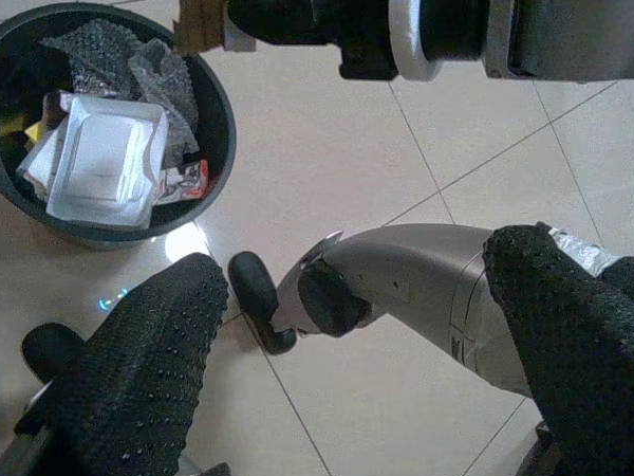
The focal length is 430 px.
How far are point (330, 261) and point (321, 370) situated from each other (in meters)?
0.396

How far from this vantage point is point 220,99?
0.488m

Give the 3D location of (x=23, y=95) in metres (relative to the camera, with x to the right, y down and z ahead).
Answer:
(-0.334, -0.162, 0.488)

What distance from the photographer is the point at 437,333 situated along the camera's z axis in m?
0.294

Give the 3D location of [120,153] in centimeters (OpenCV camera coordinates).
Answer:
(-21.3, -9.1, 46.5)

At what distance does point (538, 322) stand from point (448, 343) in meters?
0.214

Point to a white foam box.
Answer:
(101, 158)

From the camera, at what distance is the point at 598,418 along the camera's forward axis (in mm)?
65

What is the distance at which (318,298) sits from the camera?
414mm

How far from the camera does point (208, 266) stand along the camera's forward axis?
10.4 cm

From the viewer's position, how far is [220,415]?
2.188 ft

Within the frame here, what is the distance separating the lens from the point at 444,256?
0.277 meters

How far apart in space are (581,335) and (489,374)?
21.2 cm

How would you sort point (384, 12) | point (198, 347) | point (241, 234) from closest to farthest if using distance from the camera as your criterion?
point (198, 347), point (384, 12), point (241, 234)

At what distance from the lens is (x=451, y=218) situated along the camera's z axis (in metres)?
0.958

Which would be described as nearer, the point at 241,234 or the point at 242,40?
the point at 242,40

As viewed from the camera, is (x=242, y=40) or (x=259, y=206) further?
(x=259, y=206)

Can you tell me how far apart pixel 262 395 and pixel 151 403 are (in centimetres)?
67.7
